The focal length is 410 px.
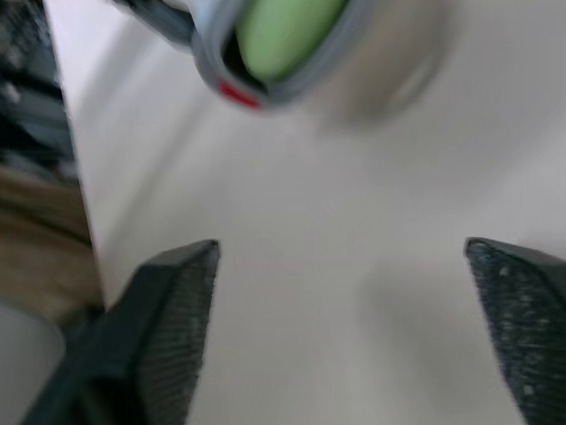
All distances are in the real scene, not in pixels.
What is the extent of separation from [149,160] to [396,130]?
0.177 meters

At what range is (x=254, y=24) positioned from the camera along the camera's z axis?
0.420 feet

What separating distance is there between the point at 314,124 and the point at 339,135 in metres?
0.016

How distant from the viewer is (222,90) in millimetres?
142

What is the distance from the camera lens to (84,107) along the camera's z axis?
390 millimetres

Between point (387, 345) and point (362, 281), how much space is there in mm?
24

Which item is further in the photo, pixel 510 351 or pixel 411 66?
pixel 411 66

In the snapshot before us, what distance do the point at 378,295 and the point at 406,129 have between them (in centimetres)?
5.8

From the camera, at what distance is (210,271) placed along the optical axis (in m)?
0.095

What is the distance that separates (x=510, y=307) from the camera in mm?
78

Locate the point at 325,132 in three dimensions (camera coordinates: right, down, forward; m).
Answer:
(0.017, -0.032, 0.167)

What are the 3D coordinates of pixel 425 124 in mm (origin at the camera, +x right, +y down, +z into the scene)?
(48, -29, 136)

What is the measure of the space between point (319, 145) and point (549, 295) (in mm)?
113

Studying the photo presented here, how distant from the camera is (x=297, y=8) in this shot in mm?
122

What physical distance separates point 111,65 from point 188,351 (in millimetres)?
350

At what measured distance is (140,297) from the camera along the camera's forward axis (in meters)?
0.067

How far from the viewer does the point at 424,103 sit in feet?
0.454

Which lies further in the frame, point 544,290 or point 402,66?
point 402,66

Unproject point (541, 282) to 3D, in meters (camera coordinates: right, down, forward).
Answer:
(0.045, 0.012, 0.068)

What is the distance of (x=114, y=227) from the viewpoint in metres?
0.285

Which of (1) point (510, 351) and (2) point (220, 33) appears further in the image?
(2) point (220, 33)
